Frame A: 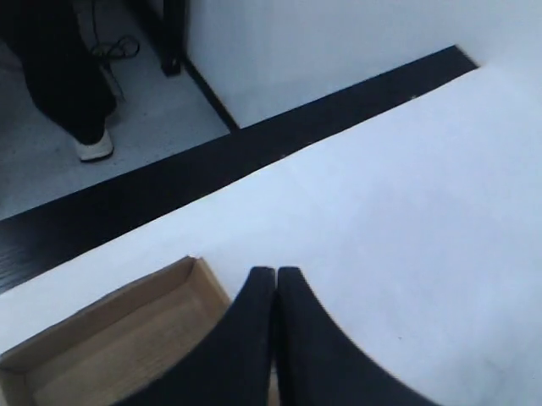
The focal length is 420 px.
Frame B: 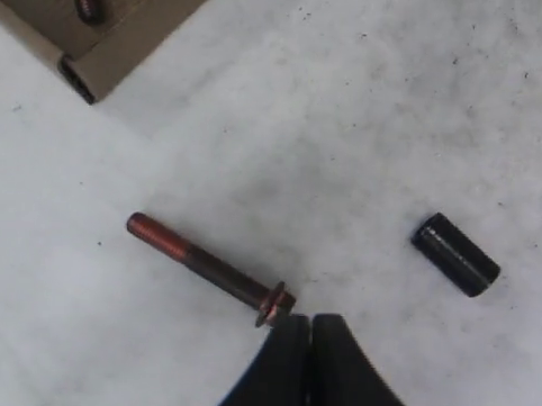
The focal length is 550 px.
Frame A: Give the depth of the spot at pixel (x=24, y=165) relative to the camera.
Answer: 1160 mm.
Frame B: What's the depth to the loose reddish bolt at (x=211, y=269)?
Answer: Depth: 225 mm.
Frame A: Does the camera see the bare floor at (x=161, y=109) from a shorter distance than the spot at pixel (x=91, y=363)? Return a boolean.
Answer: False
